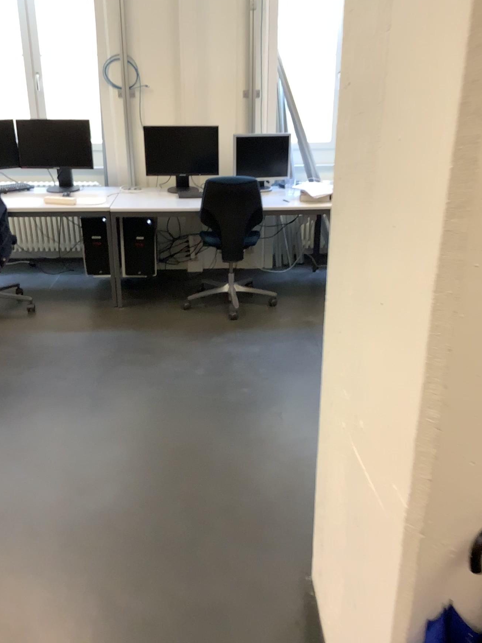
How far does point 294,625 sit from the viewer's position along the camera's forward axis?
1802 millimetres

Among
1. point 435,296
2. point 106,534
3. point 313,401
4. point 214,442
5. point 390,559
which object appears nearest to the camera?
point 435,296

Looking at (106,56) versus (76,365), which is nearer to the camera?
(76,365)

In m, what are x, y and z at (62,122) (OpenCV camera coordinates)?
(-1.35, -1.51, 4.45)

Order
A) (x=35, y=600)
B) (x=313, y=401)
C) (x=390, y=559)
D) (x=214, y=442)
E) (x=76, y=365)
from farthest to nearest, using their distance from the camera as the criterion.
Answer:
(x=76, y=365)
(x=313, y=401)
(x=214, y=442)
(x=35, y=600)
(x=390, y=559)

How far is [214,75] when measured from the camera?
454 cm

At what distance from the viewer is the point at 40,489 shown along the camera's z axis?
2374 millimetres

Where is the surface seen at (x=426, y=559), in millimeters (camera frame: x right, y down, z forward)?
(329, 419, 1061)

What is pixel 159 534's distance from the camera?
7.10 feet

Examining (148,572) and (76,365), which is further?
(76,365)

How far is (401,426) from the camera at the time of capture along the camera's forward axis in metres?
1.04

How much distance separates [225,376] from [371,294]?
2.20 metres

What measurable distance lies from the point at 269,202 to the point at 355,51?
300 cm

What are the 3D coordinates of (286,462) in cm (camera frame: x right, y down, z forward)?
(19, 60, 257)

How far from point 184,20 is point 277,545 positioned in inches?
151

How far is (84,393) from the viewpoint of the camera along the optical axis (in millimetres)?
3091

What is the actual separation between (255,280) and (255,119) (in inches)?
49.9

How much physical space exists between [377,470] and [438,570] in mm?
195

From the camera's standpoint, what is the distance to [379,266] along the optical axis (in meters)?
1.08

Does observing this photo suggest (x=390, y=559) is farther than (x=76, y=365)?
No

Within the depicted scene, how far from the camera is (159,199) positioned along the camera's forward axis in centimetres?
424

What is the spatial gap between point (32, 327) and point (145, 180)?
1519 millimetres

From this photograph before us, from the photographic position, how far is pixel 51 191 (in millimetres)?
4395
